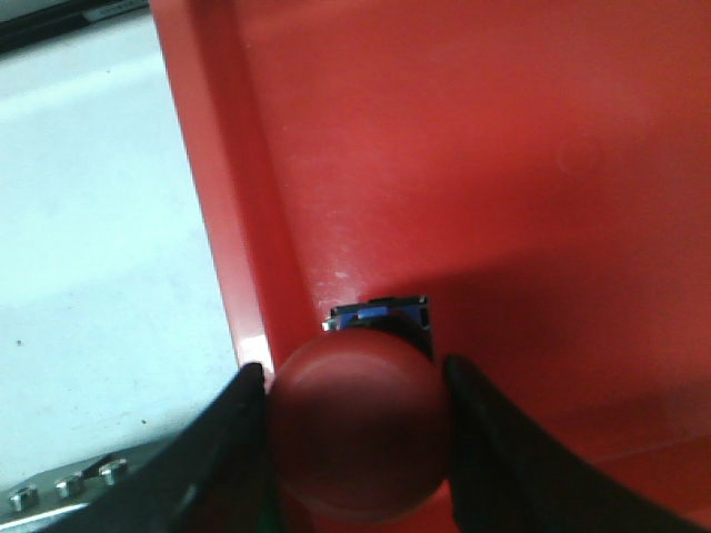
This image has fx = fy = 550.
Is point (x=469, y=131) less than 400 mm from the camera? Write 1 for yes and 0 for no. 1
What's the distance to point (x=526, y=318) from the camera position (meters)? 0.207 m.
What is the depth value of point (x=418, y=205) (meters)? 0.214 m.
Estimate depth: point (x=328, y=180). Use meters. 0.217 m.
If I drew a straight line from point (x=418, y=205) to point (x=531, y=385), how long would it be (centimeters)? 8.0 cm.
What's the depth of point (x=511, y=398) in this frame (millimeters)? 204 mm.
